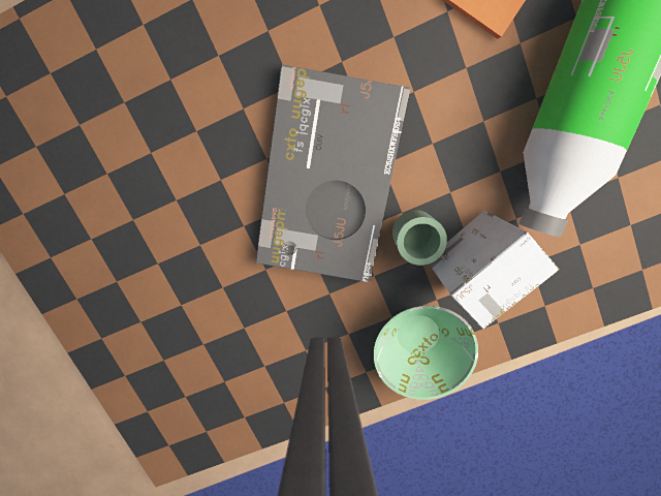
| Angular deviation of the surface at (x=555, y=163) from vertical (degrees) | 41° |
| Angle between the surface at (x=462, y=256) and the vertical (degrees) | 0° |
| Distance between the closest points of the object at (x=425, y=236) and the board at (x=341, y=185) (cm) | 1 centimeter |
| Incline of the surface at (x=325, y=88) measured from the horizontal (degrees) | 0° |
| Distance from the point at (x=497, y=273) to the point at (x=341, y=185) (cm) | 13 centimeters |
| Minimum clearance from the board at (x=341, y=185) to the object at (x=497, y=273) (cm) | 4 centimeters |
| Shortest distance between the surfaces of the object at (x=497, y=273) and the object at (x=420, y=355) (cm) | 1 centimeter |
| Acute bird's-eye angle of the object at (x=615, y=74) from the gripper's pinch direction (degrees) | 74° |
